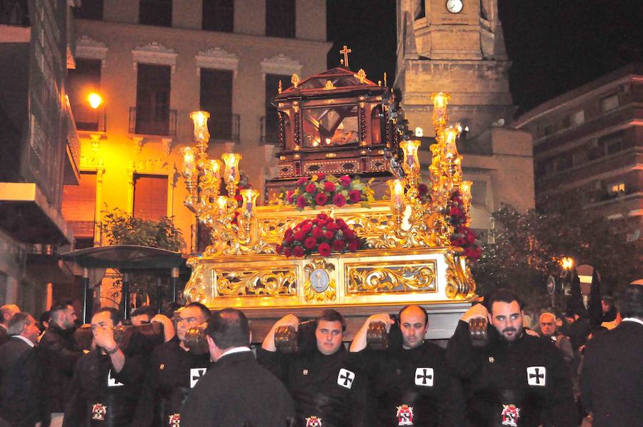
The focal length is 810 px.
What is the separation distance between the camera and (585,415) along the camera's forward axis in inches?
443

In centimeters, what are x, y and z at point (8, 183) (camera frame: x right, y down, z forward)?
(-514, -49, 1340)

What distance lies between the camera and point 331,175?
32.8ft

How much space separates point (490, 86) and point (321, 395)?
142 ft

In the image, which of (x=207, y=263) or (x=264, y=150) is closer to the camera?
(x=207, y=263)

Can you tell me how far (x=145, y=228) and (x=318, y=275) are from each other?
1330 centimetres

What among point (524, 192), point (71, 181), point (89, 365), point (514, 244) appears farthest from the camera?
point (524, 192)

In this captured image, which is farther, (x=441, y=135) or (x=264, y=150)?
(x=264, y=150)

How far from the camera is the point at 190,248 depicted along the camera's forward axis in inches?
956

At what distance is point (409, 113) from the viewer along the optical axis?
45.5 metres

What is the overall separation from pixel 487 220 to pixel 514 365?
30.7 metres

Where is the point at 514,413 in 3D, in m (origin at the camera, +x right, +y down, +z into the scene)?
(1.41, 1.47, 5.96)

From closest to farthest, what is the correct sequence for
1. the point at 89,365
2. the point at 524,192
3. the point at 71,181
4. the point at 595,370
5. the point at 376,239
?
the point at 595,370, the point at 89,365, the point at 376,239, the point at 71,181, the point at 524,192

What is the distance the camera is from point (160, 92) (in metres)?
25.0

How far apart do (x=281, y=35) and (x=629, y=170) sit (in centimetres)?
2349

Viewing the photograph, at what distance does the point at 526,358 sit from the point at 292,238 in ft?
11.5

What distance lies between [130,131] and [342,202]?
1628 centimetres

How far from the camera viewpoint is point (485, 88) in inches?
1873

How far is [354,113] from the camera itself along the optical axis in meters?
10.7

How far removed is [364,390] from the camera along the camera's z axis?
6398mm

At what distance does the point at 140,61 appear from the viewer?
24984 millimetres

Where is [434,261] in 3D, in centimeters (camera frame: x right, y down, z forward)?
(123, 52, 886)

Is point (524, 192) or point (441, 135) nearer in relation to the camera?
point (441, 135)
